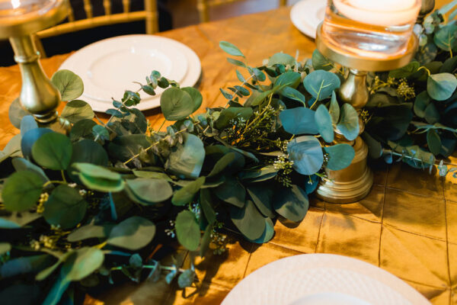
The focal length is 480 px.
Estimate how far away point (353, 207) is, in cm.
72.3
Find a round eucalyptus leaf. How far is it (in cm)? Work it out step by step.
Position in the image: (99, 178)
Edge pixels: (72, 165), (123, 187)
Size in the image = √((123 − 72)² + (187 − 165)²) = 56 px
Physical size ≈ 5.9 cm
Distance from the camera = focal length × physical size / size in the image = 480 × 5.9 / 56 = 50.6 cm
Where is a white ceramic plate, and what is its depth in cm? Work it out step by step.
Position in the image: (131, 67)
Edge pixels: (61, 69), (198, 59)
Size in the image = √((198 − 61)² + (69 − 59)²) = 137 px
Physical size ≈ 27.0 cm
Distance from the camera = focal length × physical size / size in the image = 480 × 27.0 / 137 = 94.6 cm
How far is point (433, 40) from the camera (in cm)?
82.2
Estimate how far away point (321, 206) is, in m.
0.72
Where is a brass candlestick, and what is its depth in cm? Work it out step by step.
Position in the image: (357, 97)
Edge pixels: (343, 203), (363, 58)
Size in the image = √((363 − 343)² + (203 − 58)²) = 146 px
Physical size ≈ 21.1 cm
Distance from the camera = focal length × physical size / size in the image = 480 × 21.1 / 146 = 69.4 cm
